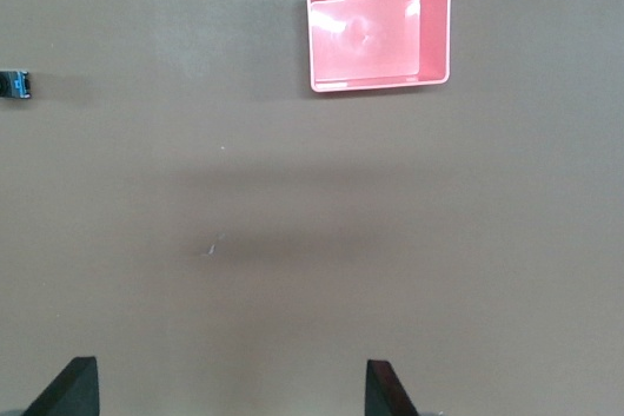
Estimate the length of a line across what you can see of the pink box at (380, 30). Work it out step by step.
Real size: about 15.3 cm
Endpoints: (308, 35), (449, 27)
Apparent size = sqrt((449 - 308)^2 + (35 - 27)^2) = 141 px
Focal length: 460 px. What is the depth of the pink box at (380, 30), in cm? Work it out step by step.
Depth = focal length * real size / apparent size = 460 * 15.3 / 141 = 49.9 cm
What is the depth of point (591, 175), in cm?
57.1
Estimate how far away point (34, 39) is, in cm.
52.4
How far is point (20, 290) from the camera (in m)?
0.602
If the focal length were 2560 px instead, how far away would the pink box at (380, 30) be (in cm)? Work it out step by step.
Depth = focal length * real size / apparent size = 2560 * 15.3 / 141 = 277.8 cm
